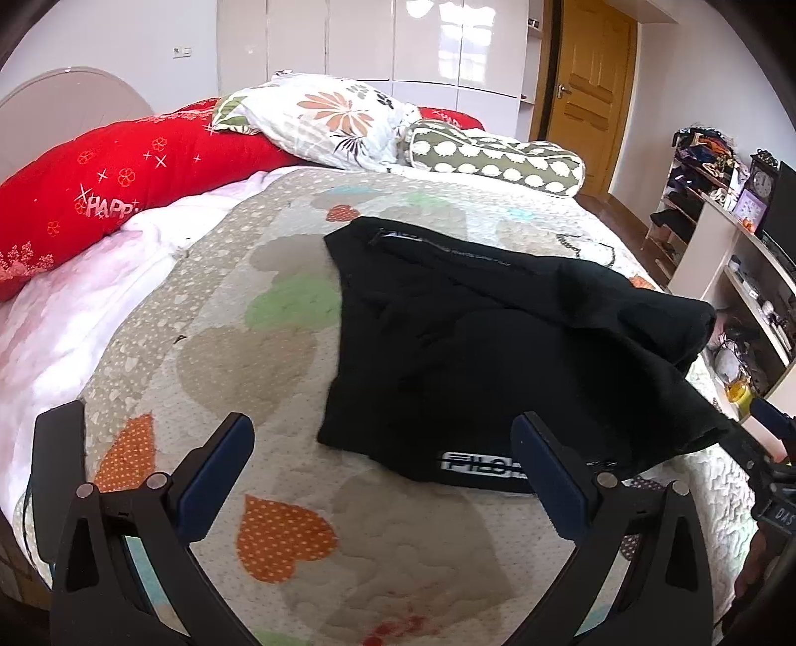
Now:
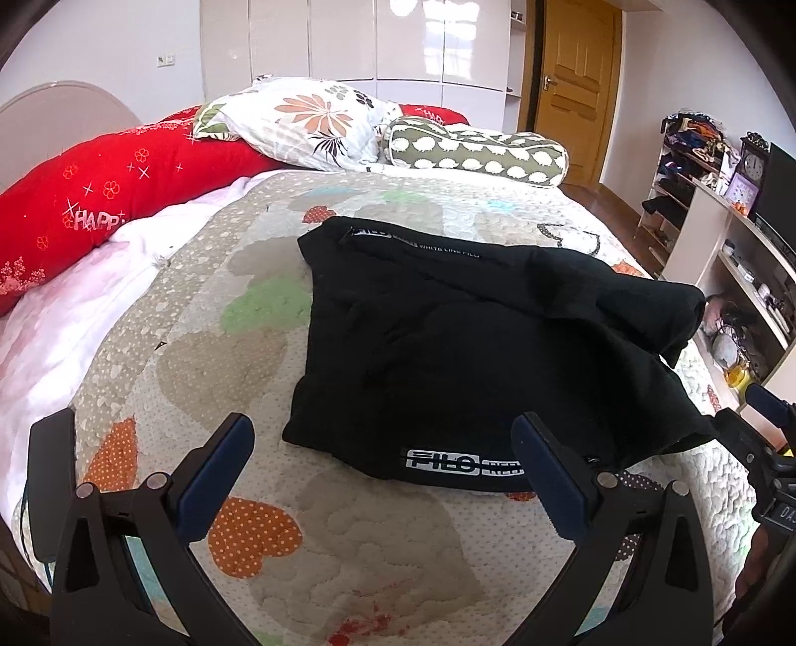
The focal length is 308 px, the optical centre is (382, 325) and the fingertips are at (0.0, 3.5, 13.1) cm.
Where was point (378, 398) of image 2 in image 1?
[414, 401]
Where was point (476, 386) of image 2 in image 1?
[507, 392]
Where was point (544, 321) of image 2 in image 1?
[567, 331]
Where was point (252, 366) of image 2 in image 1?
[281, 365]
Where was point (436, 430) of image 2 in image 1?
[469, 433]
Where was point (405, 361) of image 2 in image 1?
[438, 365]
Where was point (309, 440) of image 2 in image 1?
[344, 442]
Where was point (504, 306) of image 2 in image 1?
[530, 315]
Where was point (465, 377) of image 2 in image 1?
[496, 383]
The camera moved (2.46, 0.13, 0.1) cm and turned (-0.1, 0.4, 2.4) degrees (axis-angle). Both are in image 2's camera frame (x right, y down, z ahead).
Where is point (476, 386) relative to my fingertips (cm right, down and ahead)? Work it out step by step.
In image 1: (507, 392)
Lens distortion: too large to triangulate
Depth ≈ 19.6 cm
Right of the camera ≈ 6.3 cm
Down from the camera ≈ 4.1 cm
From the fingertips = (right, down, depth) − fingertips = (6.3, 4.1, 19.6) − (0.0, 3.5, 13.1) = (6.3, 0.6, 6.5) cm
Would the fingertips close on that exact spot? no
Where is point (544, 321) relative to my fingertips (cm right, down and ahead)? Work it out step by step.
In image 1: (567, 331)
Lens distortion: too large to triangulate
Depth ≈ 23.1 cm
Right of the camera ≈ 13.5 cm
Down from the camera ≈ -0.3 cm
From the fingertips = (right, down, depth) − fingertips = (13.5, -0.3, 23.1) − (0.0, 3.5, 13.1) = (13.5, -3.8, 10.0) cm
Would the fingertips close on that exact spot? no
